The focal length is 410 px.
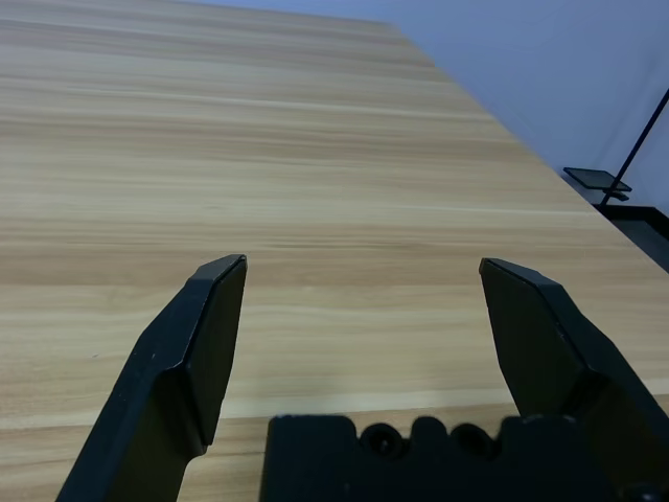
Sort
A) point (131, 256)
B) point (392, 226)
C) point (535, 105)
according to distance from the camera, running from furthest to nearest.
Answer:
1. point (535, 105)
2. point (392, 226)
3. point (131, 256)

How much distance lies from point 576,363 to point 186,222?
25.2 centimetres

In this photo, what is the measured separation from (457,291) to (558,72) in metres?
0.969

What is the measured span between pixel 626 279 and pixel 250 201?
0.906 feet

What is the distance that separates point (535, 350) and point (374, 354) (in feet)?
0.389

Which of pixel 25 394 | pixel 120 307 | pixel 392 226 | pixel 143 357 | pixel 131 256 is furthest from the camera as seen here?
pixel 392 226

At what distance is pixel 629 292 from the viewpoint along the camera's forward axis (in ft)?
0.920

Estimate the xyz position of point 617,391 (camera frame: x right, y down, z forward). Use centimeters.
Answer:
(5.3, 2.6, 7.5)

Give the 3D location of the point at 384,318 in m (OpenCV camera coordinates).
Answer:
(0.030, 0.037, 0.226)

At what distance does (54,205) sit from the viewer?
0.286 metres

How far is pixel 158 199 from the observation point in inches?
11.96

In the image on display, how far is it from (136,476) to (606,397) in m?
0.084

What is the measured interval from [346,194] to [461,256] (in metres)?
0.101

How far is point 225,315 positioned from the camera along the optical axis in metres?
0.103

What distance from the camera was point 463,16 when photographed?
34.05 inches

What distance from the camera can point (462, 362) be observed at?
214 mm

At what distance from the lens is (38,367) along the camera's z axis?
0.182 metres

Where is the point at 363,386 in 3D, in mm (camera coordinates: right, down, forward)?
(16, 63, 194)

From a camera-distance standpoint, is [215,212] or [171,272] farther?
[215,212]

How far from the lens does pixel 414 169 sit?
1.201 feet

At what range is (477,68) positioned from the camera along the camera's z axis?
3.063 ft

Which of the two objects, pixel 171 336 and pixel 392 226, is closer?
pixel 171 336

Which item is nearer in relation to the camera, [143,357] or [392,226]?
[143,357]
